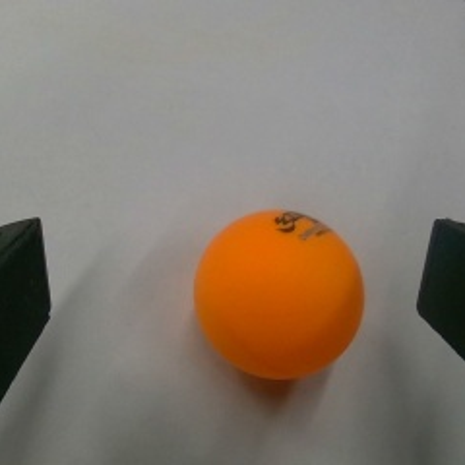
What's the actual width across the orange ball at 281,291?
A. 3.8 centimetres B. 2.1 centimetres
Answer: A. 3.8 centimetres
